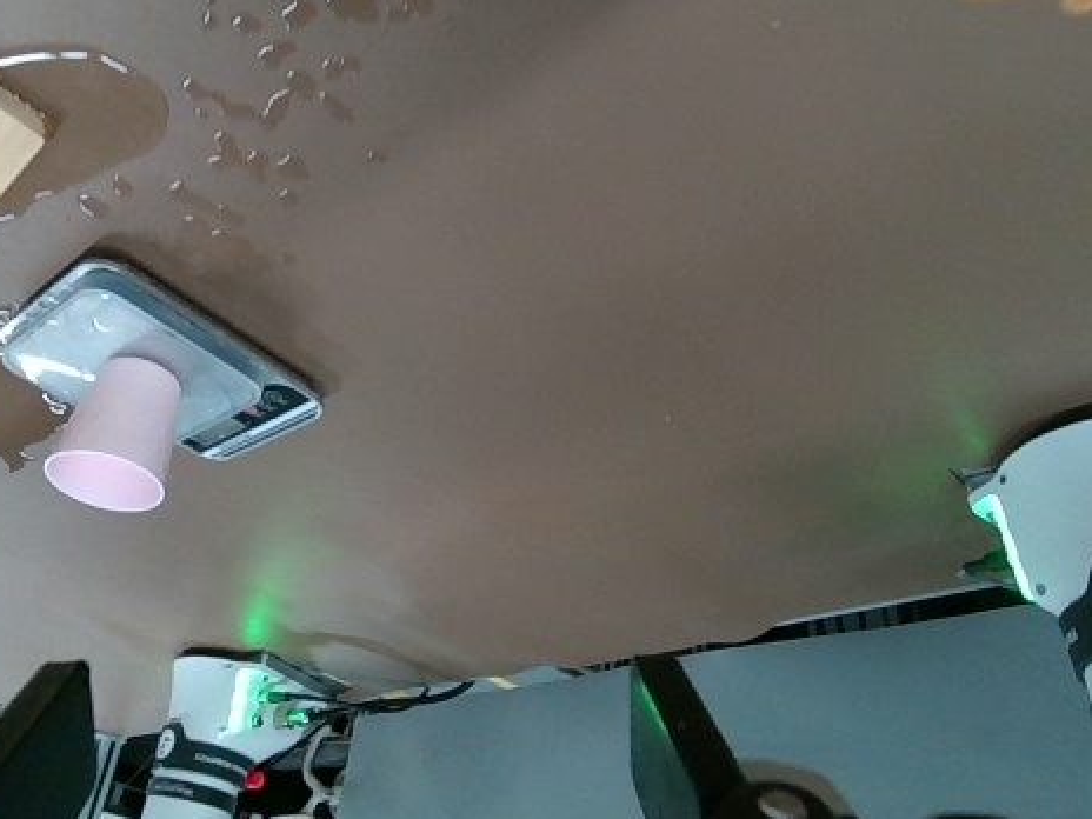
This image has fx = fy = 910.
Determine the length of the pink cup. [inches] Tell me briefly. Roughly 3.9 in at its longest.
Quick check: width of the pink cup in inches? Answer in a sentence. I'd put it at 2.6 in.
